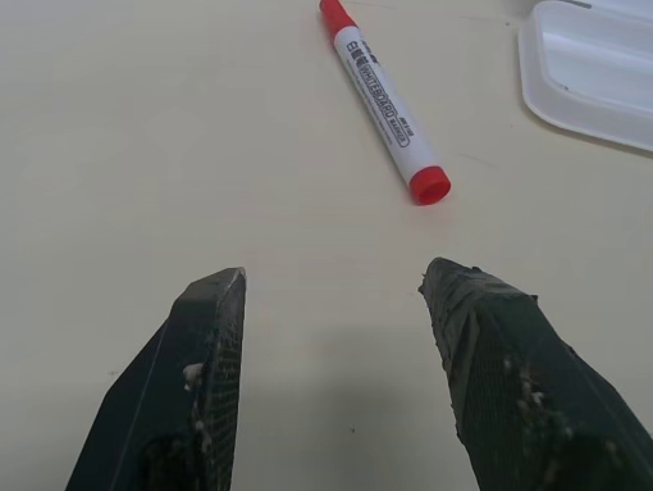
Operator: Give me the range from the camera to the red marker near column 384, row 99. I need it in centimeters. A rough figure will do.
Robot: 20 cm
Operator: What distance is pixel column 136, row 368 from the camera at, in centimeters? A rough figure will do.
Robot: 7 cm
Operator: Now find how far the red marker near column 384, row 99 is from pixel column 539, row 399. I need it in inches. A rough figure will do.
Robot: 6 in
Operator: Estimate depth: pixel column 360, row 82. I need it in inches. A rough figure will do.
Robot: 8 in
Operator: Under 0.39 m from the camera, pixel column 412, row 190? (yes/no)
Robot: Yes
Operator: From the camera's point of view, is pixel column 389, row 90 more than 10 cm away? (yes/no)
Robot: Yes
